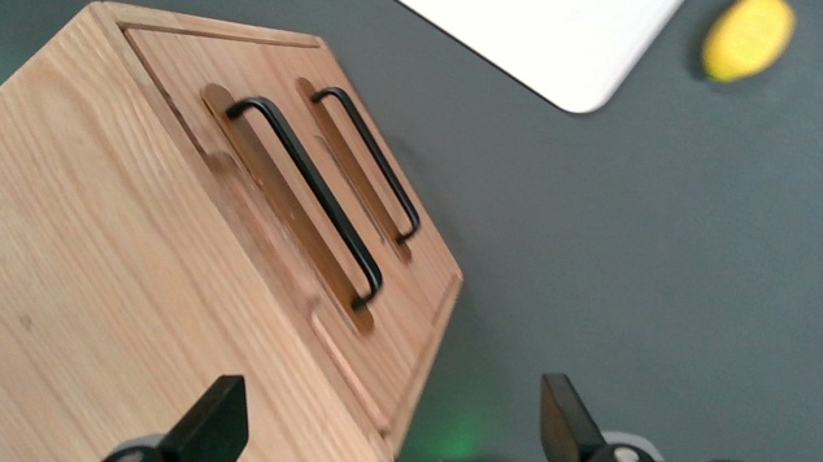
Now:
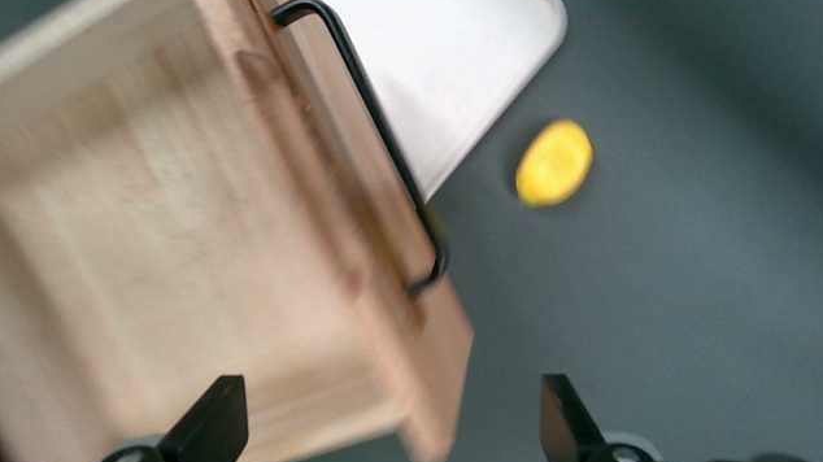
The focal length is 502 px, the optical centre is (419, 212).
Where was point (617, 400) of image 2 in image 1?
[808, 275]
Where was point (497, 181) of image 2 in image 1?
[680, 67]
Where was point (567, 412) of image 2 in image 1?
on the gripper
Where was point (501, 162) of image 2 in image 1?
[684, 48]
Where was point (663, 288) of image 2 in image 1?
out of view
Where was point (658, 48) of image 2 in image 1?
out of view
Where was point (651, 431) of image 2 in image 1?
out of view
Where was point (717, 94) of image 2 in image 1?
out of view
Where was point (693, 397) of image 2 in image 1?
out of view
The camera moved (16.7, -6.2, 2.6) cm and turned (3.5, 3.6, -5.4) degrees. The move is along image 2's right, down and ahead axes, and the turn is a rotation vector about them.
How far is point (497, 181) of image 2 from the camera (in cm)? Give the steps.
In image 1: (680, 67)
Lens distortion: small
Without the rotation = (680, 67) rotated by (-3.5, -3.6, 5.4) degrees = (648, 126)
Disparity in x = 648 - 497 = 151 px
Pixels from centre = 648 - 419 = 229 px
Depth = (focal length · move right - pixels from centre · move ahead) / disparity = (502 · 16.7 - 229 · 2.6) / 151 = (8383.4 - 595.4) / 151 = 7788 / 151 = 51.6 cm
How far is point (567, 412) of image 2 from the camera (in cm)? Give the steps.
In image 1: it moves with the camera, so can't triangulate
Estimated depth ≈ 11.3 cm
